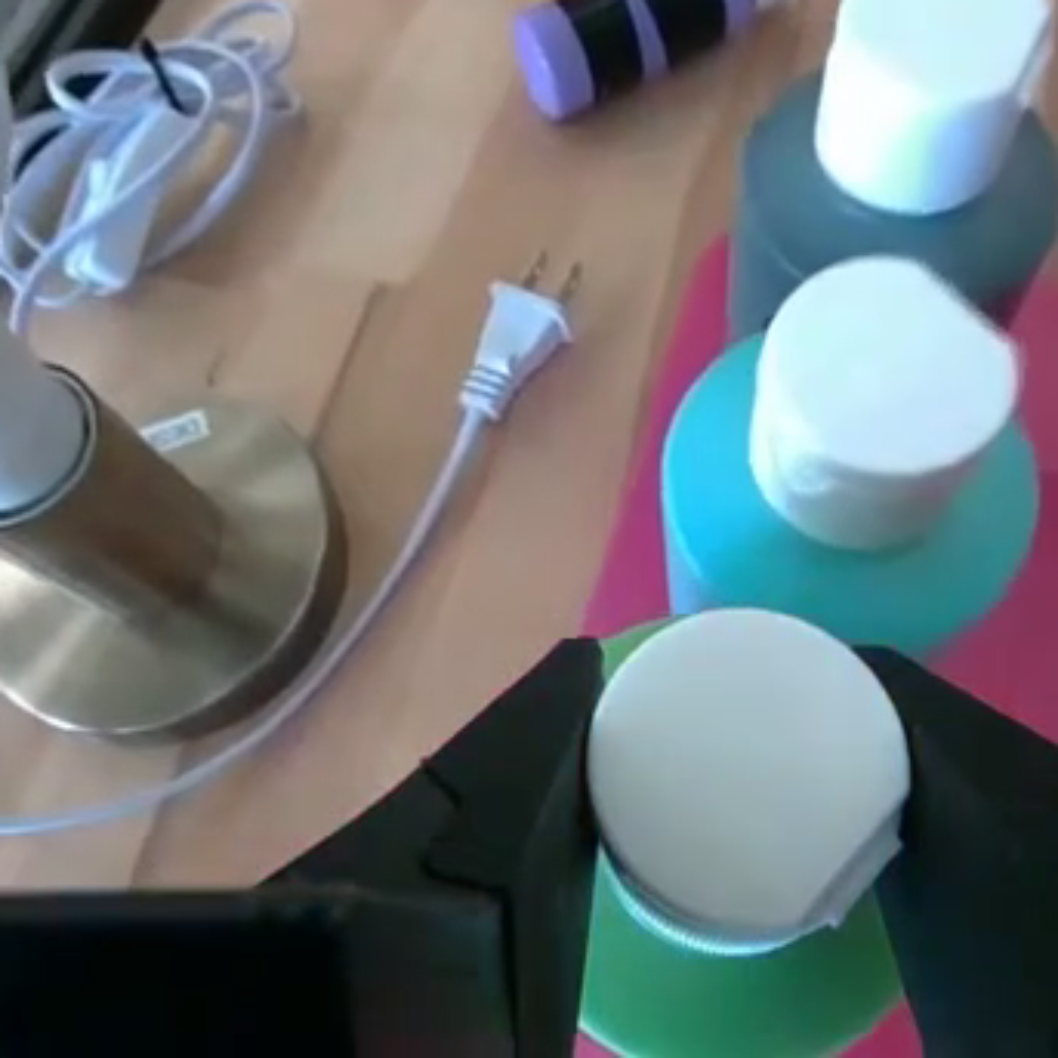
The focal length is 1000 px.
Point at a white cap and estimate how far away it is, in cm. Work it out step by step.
Position in the image: (939, 57)
Edge pixels: (830, 46), (1023, 111)
Span in the image = √((1023 − 830)² + (111 − 46)²) = 204 px
True span ≈ 2.6 cm
Depth = focal length × true span / span in the image = 1000 × 2.6 / 204 = 12.7 cm
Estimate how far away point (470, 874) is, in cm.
6.0
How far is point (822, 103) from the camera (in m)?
0.14
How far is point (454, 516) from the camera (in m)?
0.28
